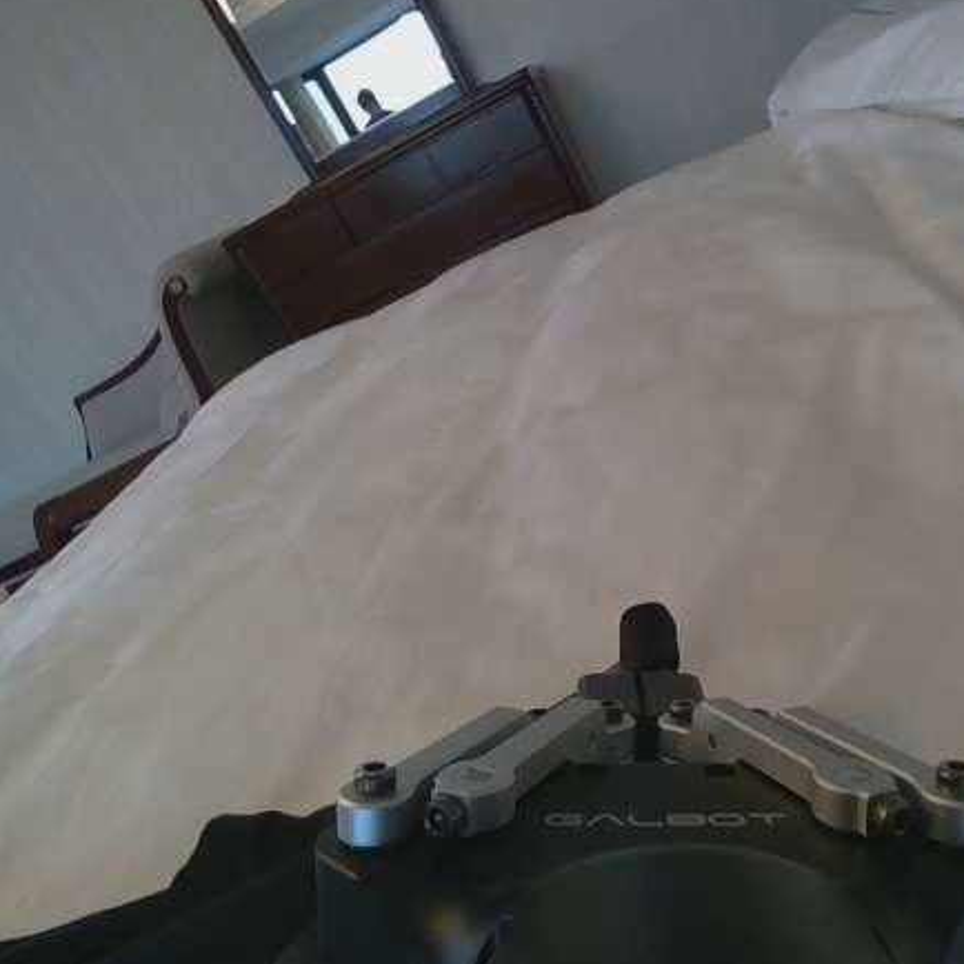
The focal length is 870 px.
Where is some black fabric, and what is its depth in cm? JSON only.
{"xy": [249, 858], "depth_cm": 31.2}
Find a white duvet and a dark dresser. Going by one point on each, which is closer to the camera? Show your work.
White duvet: pixel (936, 405), depth ≈ 36.3 cm
Dark dresser: pixel (485, 172), depth ≈ 277.3 cm
Depths: 36.3 < 277.3
Closer: white duvet
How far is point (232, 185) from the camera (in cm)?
325.4
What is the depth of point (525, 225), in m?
2.83
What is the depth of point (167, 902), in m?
0.31
